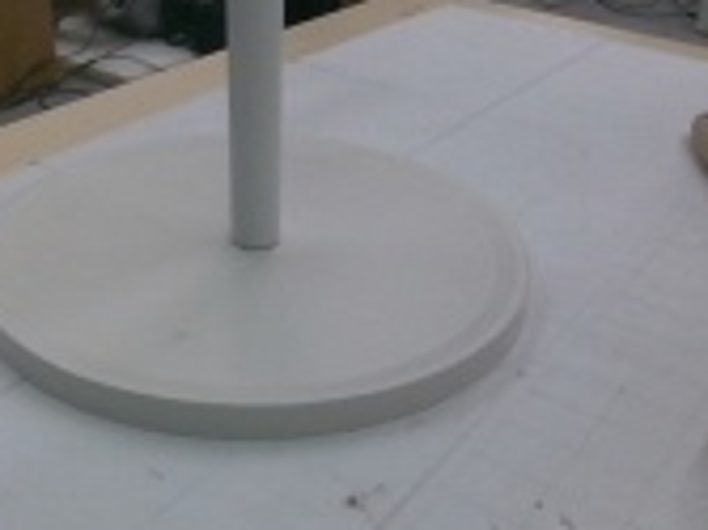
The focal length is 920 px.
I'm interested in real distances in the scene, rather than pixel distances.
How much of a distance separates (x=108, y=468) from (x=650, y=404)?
0.566ft

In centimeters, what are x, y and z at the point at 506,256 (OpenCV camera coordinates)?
(5.9, -0.3, 35.9)

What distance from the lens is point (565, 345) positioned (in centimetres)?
32.6

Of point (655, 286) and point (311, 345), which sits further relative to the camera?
point (655, 286)

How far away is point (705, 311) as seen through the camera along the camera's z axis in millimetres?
355

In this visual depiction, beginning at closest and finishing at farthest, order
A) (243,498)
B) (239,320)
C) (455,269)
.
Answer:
1. (243,498)
2. (239,320)
3. (455,269)

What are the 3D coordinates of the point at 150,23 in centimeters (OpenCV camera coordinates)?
(-57.4, -67.3, 262.8)

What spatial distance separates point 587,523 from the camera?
248mm

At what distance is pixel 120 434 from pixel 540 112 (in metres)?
0.350

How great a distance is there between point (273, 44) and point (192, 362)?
0.113 m

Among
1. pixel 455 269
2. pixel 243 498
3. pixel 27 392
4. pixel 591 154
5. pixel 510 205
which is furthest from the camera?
pixel 591 154

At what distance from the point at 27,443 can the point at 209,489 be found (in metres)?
0.057

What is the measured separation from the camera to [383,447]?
0.271 m

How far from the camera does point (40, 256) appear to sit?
332 millimetres

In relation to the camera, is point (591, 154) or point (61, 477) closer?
point (61, 477)

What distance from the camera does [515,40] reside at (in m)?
0.666

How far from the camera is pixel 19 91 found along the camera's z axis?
2.243 m

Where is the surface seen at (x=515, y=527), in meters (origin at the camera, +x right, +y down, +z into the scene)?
(0.043, 0.071, 0.245)

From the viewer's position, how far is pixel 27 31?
2207mm

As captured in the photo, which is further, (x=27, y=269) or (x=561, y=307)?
(x=561, y=307)

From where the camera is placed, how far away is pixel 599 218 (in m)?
0.423

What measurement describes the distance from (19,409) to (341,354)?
101 millimetres

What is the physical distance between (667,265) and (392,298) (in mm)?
132
